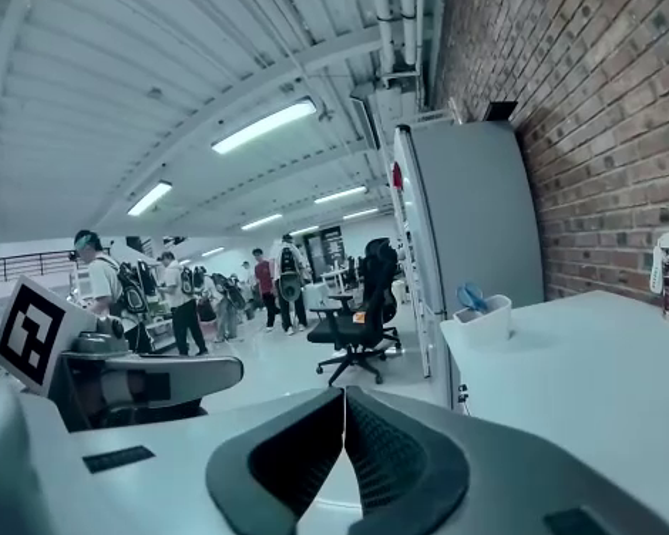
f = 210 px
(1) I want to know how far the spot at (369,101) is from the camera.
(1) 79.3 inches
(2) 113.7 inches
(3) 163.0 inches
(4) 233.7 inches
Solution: (1) 79.3 inches
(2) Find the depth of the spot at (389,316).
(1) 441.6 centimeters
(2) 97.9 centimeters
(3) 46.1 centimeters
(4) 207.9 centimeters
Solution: (4) 207.9 centimeters
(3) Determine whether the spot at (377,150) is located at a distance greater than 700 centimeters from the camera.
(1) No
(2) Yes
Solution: (1) No
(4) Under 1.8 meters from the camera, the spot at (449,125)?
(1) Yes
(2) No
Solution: (1) Yes
